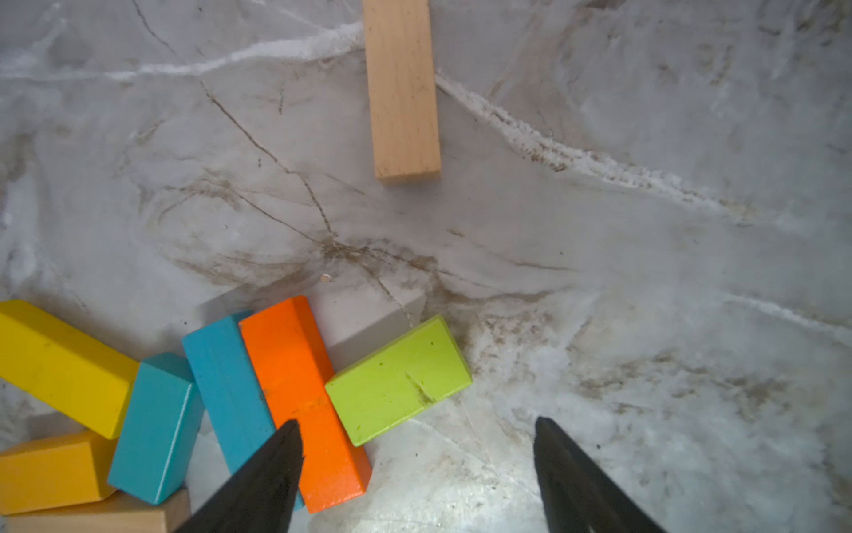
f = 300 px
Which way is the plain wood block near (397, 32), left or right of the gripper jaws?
Left.
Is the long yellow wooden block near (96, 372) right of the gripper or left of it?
Left.
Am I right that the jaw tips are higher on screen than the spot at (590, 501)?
Yes.
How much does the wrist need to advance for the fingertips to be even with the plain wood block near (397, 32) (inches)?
3.7 in.
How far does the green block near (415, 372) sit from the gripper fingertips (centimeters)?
3.6 cm.
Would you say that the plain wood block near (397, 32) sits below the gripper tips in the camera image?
No.
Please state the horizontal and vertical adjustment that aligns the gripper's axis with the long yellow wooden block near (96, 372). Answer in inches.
Left by 6.3 in, down by 0.8 in.
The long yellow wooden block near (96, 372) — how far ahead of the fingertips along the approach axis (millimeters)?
44 mm.
